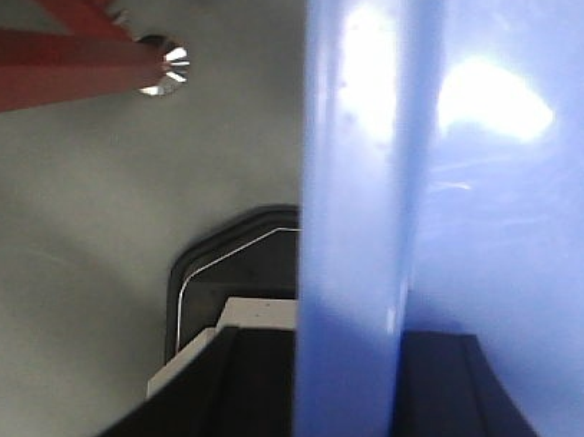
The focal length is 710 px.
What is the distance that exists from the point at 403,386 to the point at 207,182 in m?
0.86

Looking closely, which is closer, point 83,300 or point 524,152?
point 524,152

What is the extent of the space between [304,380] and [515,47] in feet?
0.21

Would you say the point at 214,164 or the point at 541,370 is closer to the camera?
the point at 541,370

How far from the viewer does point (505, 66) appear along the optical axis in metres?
0.11

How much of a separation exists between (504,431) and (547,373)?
4.8cm

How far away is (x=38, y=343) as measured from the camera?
1.13 meters

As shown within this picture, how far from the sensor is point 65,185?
1042 mm

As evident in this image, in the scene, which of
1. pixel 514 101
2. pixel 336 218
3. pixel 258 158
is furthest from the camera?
pixel 258 158

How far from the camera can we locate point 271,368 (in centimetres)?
10.1

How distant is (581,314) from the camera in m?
0.12

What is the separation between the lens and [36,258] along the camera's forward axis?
109.3 centimetres

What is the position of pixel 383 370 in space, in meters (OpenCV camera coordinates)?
(0.013, 0.021, 0.097)

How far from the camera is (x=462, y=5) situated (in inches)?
4.48

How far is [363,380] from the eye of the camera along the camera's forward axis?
96mm

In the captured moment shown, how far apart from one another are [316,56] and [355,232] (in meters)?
0.02

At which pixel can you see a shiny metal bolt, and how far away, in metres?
(174, 55), 0.955 metres

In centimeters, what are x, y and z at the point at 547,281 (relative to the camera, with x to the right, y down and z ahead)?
(4.5, 1.1, 12.1)
